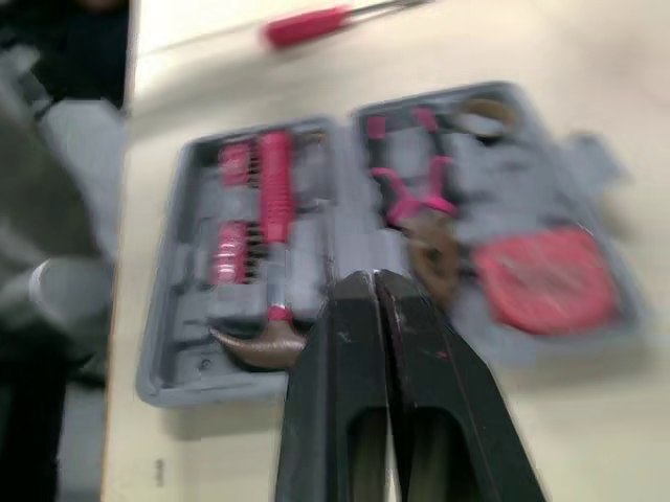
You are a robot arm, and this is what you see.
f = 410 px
**Point x=30, y=313 vs point x=249, y=299: is the first one nearer the camera?
[1] No
[2] Yes**
[1] No

**What depth does the camera see point x=309, y=317 at?
[1] 7.8 cm
[2] 21.3 cm
[3] 12.9 cm
[4] 35.4 cm**
[2] 21.3 cm

**Please report the distance between the lens and point x=118, y=268.
[1] 47.1 cm
[2] 27.7 cm
[3] 80.2 cm
[4] 136.5 cm**
[2] 27.7 cm

**Compute the depth of point x=157, y=416 in camera coordinates.
[1] 46.3 cm
[2] 20.8 cm
[3] 69.2 cm
[4] 31.0 cm**
[2] 20.8 cm

**Distance of point x=174, y=223 from the lens?
[1] 12.7 cm
[2] 5.9 cm
[3] 27.3 cm
[4] 2.8 cm**
[3] 27.3 cm

**Range to point x=266, y=338?
[1] 20.5 cm
[2] 42.9 cm**
[1] 20.5 cm

